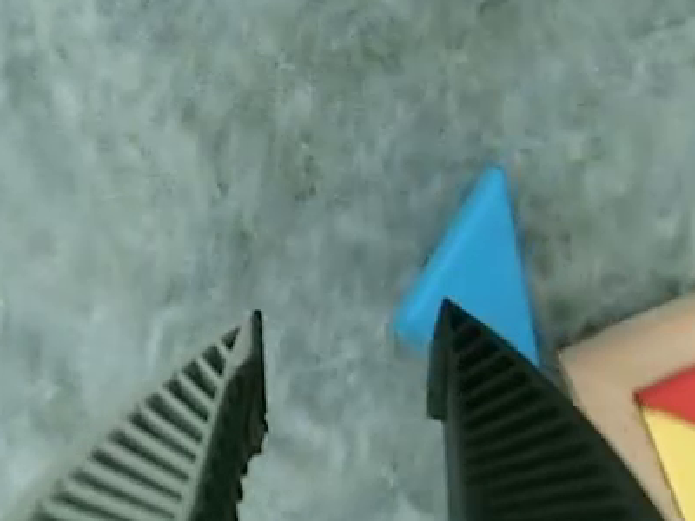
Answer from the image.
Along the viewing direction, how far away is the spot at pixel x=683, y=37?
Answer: 14.2 cm
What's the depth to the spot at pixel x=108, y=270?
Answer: 14.0 cm
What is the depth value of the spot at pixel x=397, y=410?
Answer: 14.9 cm
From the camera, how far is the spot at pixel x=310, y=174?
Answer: 14.0 cm
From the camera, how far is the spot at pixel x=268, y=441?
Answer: 14.8 cm
